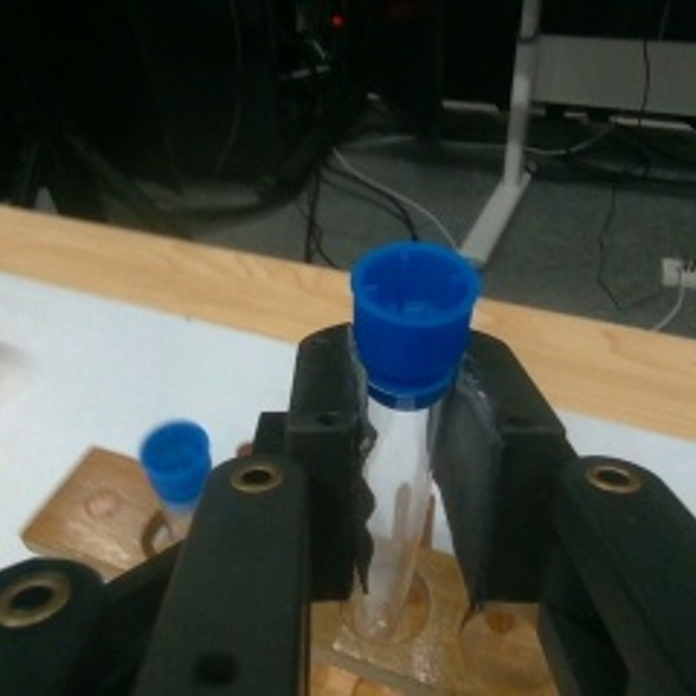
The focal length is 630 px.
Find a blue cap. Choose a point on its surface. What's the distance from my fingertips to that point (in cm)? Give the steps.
Where the fingertips would meet: at (385, 383), depth ≈ 11.2 cm
Blue cap: at (416, 279), depth ≈ 7.7 cm
Ahead = object depth - fingertip depth = 7.7 - 11.2 = -3.5 cm
Right of the fingertips ≈ 0.1 cm
Down from the fingertips ≈ -1.5 cm
Straight-line distance = √(ahead² + right² + down²) = √((-3.5)² + 0.1² + (-1.5)²) = 3.8 cm
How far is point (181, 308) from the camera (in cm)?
42.8
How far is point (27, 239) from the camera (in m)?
0.51
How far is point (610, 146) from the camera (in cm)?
181.9
